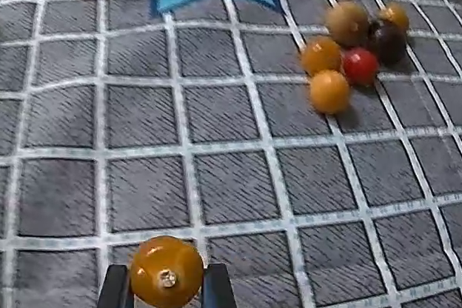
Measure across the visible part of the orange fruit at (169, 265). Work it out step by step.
Real size ≈ 1.9 cm
Opposite edges: (150, 304), (182, 240)
Size in the image = √((182 − 150)² + (304 − 240)²) = 72 px
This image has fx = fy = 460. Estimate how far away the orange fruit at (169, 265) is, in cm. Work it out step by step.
Distance = focal length × real size ÷ size in the image = 460 × 1.9 ÷ 72 = 12.1 cm
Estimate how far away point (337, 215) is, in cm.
19.5
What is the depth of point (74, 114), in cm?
21.8
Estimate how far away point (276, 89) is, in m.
0.237
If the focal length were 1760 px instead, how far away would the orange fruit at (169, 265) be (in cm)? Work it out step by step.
Distance = focal length × real size ÷ size in the image = 1760 × 1.9 ÷ 72 = 46.4 cm
